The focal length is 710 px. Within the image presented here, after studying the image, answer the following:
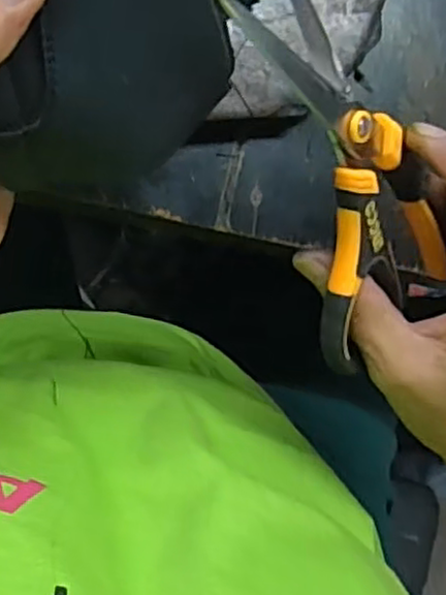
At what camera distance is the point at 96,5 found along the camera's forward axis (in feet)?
0.618

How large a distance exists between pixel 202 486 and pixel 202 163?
17.0 centimetres

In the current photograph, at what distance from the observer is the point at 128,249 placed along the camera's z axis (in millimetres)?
1077

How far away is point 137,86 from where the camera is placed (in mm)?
205

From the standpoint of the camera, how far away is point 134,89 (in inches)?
8.09

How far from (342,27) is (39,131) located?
21.5 cm

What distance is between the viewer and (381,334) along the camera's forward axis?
0.296 metres

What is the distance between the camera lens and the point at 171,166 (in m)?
0.366

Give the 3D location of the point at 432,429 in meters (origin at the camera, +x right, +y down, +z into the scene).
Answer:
(0.081, 0.051, 0.310)

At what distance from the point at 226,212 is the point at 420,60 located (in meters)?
0.136

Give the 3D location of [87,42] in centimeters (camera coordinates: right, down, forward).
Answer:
(-3.9, -7.3, 19.3)

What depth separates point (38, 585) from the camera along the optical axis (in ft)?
0.685

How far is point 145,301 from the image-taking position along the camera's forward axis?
111.0 centimetres

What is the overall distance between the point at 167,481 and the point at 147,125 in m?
0.139

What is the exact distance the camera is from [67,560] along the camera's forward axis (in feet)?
0.727

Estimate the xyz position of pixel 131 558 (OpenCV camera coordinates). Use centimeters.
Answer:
(-3.3, 8.9, 25.4)
